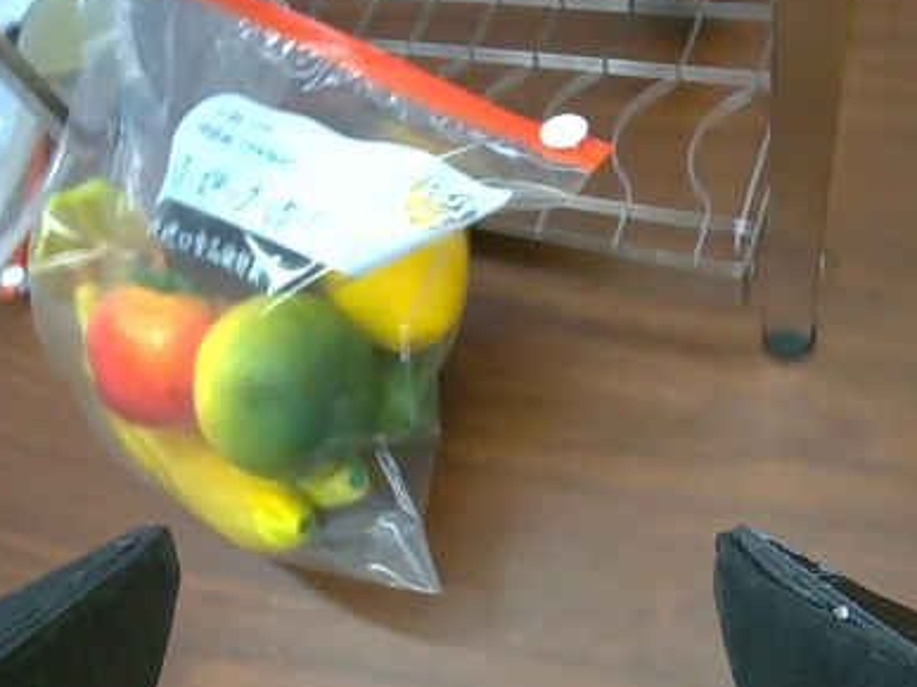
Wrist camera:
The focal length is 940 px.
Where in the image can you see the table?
(572, 633)
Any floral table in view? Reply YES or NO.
NO
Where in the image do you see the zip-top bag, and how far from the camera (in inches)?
(264, 349), 13.4 inches
